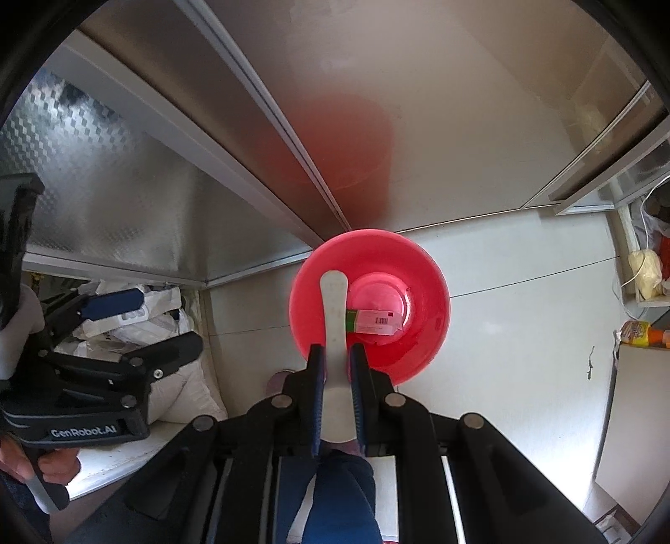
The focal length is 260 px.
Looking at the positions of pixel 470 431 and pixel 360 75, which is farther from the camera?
pixel 360 75

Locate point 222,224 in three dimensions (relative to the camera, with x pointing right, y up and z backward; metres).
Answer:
(-0.145, 0.079, -0.298)

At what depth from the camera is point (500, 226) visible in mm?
493

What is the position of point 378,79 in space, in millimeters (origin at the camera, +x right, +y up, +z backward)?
(27, 136, -127)

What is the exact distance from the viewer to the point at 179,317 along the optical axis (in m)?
0.520

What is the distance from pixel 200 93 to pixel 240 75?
27 millimetres

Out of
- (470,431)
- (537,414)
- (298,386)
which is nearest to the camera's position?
(470,431)

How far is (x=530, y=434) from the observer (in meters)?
0.426

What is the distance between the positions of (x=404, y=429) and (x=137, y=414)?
9.2 centimetres

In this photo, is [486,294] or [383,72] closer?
[383,72]

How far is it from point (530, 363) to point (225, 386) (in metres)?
0.764

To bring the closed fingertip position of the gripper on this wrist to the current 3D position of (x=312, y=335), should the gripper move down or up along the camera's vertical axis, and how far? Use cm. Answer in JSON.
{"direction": "down", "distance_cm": 3.5}

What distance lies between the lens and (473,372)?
0.482 metres

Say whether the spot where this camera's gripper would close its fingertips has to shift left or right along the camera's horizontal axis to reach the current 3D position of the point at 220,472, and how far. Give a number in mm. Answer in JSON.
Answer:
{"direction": "left", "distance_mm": 36}

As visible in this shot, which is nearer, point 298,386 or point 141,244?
point 298,386

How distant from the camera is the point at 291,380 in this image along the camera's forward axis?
9.4 centimetres

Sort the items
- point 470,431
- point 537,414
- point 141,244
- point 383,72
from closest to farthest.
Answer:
point 470,431, point 383,72, point 141,244, point 537,414

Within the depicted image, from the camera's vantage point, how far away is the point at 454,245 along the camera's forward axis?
51.3 cm

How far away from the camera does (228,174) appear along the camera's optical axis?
7.28 inches

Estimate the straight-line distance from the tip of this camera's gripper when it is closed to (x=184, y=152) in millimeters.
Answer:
171

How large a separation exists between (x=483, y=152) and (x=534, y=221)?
1.302 feet

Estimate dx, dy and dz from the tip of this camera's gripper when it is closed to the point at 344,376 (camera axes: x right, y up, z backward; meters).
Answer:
(0.002, -0.004, 0.019)

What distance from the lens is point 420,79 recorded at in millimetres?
127

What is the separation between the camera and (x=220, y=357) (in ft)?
1.979

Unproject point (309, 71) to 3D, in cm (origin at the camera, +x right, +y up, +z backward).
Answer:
(-1.6, 12.8, -11.3)

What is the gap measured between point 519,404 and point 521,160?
0.530m

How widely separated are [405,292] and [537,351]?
37.0cm
